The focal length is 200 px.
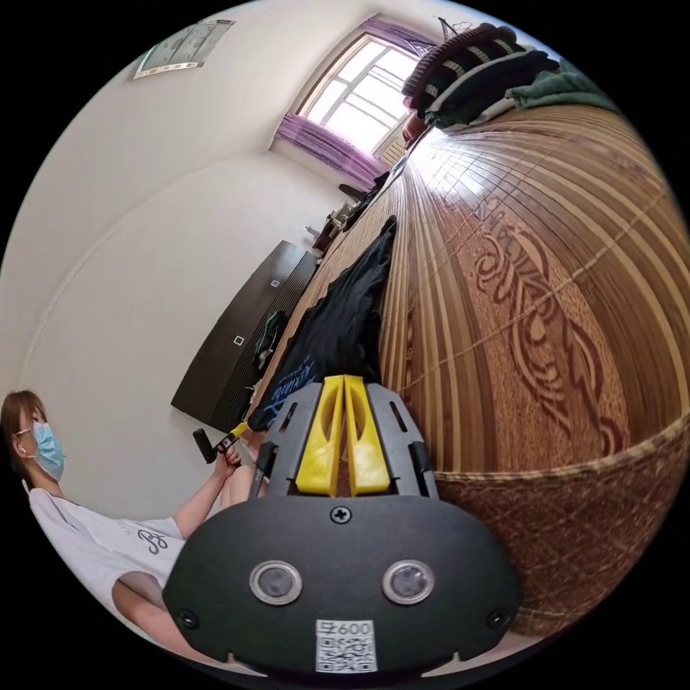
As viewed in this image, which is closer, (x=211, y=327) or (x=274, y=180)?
(x=211, y=327)

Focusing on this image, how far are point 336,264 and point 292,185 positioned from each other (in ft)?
13.399

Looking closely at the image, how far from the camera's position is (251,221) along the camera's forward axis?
2687 mm

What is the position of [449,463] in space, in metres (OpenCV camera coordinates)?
(0.058, 0.060, 0.094)

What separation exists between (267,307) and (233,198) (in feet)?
7.550

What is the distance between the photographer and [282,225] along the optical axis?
9.784 feet

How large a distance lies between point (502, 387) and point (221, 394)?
88.25 inches

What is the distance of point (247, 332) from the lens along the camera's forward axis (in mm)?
2208

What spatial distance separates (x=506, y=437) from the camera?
0.070m

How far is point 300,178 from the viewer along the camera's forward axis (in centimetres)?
358.6

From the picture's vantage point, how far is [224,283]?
2.263 m

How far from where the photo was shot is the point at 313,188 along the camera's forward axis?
365.9cm

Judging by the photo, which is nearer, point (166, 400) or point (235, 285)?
point (166, 400)

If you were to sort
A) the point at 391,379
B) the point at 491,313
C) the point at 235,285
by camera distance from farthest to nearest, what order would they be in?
the point at 235,285 → the point at 391,379 → the point at 491,313

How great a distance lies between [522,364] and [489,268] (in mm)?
76

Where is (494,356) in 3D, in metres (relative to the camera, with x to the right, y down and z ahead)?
(0.081, 0.001, 0.093)

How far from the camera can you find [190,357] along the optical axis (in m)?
1.850

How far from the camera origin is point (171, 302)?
1.858 m

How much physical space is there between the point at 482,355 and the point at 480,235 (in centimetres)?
10.7

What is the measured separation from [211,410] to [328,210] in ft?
13.730

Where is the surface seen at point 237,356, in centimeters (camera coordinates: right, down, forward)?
(-117.9, 1.8, 205.0)

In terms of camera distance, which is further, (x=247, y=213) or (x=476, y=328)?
(x=247, y=213)

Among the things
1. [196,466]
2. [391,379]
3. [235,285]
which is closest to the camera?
[391,379]
